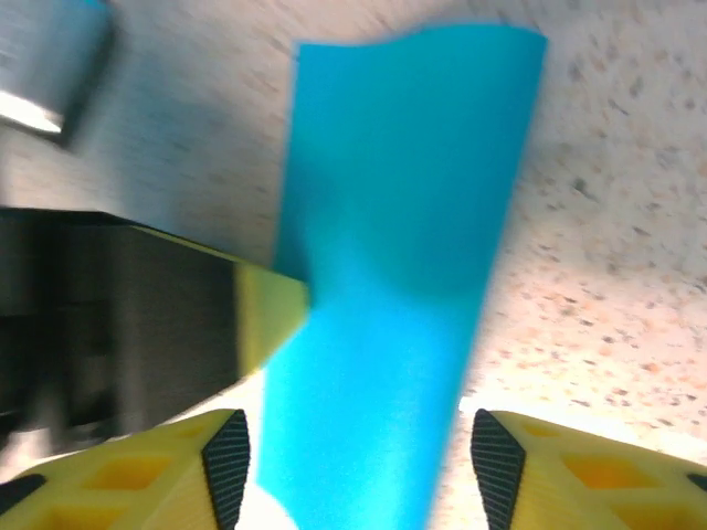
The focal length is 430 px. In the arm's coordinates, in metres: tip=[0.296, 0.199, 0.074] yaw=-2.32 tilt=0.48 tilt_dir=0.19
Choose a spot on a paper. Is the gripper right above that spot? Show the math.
Paper: at (409, 221)
Going straight down, the gripper lands at: (433, 336)
Offset right in the image ≈ -0.008 m
Offset up in the image ≈ 0.040 m
Image right, in the arm's axes = (cos(yaw), sin(yaw)) = (cos(-2.32), sin(-2.32)) = (-0.681, -0.732)
Image up, in the arm's axes = (-sin(yaw), cos(yaw)) = (0.732, -0.681)
Move = offset right × image right + offset up × image up = -0.008 × (-0.681, -0.732) + 0.040 × (0.732, -0.681) = (0.035, -0.021) m
Goal = tip + move = (0.296, 0.199) + (0.035, -0.021) = (0.331, 0.178) m
Distance to move = √(0.035² + (-0.021)²) = 0.041 m
Lined up (within 0.02 m)? 0.041 ≥ 0.02, so no
